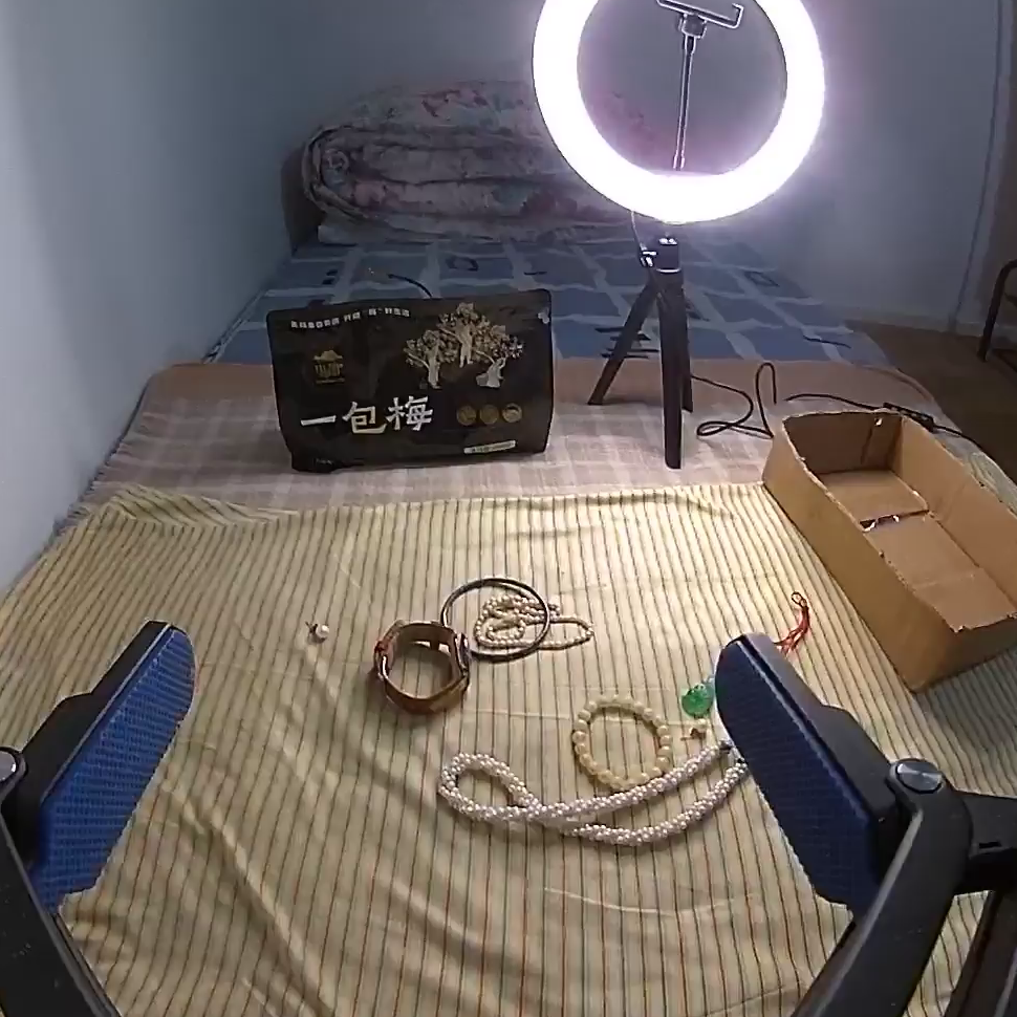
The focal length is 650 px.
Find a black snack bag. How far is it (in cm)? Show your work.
Location: (375, 383)
Edge pixels: (276, 391), (552, 367)
Size in the image = √((552 − 276)² + (391 − 367)²) = 277 px
Real size ≈ 23.6 cm
Depth = focal length × real size / size in the image = 650 × 23.6 / 277 = 55.4 cm
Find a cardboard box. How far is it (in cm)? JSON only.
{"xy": [940, 567], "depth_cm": 41.5}
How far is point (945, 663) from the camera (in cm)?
30.9
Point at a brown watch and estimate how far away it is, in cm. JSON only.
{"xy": [410, 633], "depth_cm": 39.4}
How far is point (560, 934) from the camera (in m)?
0.240
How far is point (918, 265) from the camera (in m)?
1.733
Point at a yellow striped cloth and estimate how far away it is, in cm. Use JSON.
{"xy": [294, 870], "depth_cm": 26.9}
